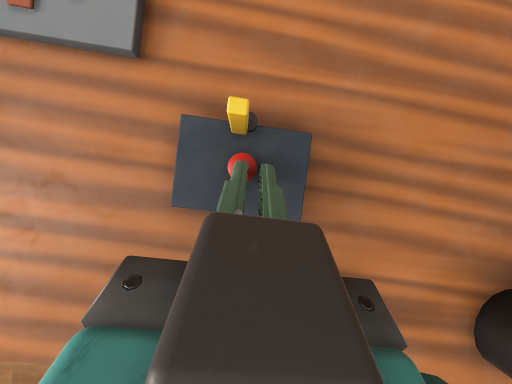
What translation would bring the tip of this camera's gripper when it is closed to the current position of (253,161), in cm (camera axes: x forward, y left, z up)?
(0.5, 0.0, 0.9)

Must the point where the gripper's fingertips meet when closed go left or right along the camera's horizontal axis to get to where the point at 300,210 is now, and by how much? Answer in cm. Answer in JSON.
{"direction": "right", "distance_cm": 4.7}

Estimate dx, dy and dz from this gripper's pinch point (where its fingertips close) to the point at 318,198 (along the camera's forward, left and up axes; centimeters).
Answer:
(7.1, -7.8, -2.6)

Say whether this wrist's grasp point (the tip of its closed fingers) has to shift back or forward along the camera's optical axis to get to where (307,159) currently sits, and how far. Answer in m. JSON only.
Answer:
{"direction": "forward", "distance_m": 0.028}

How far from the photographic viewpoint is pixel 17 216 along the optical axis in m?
0.22

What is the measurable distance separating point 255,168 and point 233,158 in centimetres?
2.1

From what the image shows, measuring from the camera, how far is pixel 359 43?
235 millimetres

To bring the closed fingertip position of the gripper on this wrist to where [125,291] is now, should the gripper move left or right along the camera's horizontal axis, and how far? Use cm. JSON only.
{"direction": "left", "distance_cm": 3.2}

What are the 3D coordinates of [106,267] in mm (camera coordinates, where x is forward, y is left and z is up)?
(226, 173, -87)

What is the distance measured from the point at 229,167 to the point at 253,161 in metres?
0.02

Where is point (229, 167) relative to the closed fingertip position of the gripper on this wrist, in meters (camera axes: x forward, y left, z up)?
(0.004, 0.021, 0.004)

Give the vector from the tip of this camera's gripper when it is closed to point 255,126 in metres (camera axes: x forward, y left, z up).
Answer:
(0.017, -0.002, 0.044)

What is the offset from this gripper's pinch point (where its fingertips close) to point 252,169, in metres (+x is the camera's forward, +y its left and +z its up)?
(0.004, 0.001, 0.002)

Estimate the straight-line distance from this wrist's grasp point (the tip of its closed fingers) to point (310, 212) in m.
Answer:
0.11

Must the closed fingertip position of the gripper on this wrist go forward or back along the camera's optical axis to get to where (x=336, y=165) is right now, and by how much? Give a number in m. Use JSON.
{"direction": "forward", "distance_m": 0.071}

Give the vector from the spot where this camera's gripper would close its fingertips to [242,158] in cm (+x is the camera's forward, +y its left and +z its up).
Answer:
(0.3, 1.0, 1.1)

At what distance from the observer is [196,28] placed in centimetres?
22.3

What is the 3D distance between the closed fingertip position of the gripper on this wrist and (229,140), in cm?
4.6

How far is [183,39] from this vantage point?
0.22 meters
